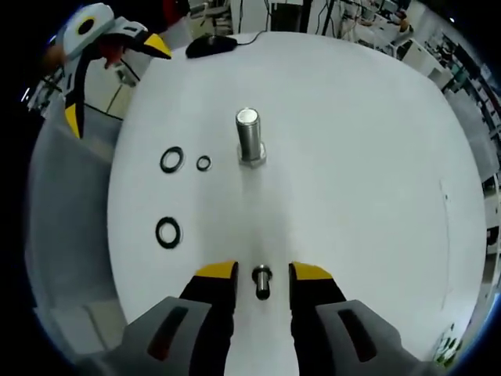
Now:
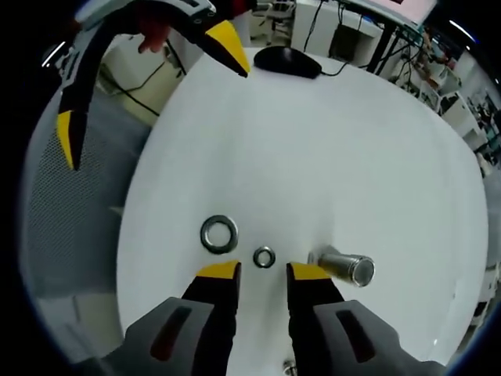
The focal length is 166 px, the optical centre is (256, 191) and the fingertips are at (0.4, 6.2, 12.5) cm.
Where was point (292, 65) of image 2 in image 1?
[214, 46]
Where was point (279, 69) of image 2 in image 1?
[205, 53]
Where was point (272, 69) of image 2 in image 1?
[200, 55]
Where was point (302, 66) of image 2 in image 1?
[222, 45]
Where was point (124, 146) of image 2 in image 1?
[99, 154]
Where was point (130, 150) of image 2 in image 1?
[104, 156]
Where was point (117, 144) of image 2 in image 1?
[94, 154]
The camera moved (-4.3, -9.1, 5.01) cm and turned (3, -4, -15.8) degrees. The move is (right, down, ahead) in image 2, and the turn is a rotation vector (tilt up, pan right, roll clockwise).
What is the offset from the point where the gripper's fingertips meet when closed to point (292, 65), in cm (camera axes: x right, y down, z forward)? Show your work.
Match in image 1: (214, 46)
Lens distortion: too large to triangulate
Depth by eye ≈ 19.4 cm
Right of the camera ≈ 5.5 cm
Down from the camera ≈ -19.1 cm
Offset = (right, down, depth) − fingertips = (5.5, -19.1, 19.4) − (0.4, 6.2, 12.5) = (5.1, -25.3, 6.9) cm
Would closing now pinch that exact spot? no
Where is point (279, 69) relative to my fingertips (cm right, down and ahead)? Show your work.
Match in image 1: (205, 53)
Lens distortion: too large to triangulate
Depth by eye ≈ 20.3 cm
Right of the camera ≈ 3.5 cm
Down from the camera ≈ -18.8 cm
Offset = (right, down, depth) − fingertips = (3.5, -18.8, 20.3) − (0.4, 6.2, 12.5) = (3.1, -25.0, 7.8) cm
Would closing now pinch that exact spot? no
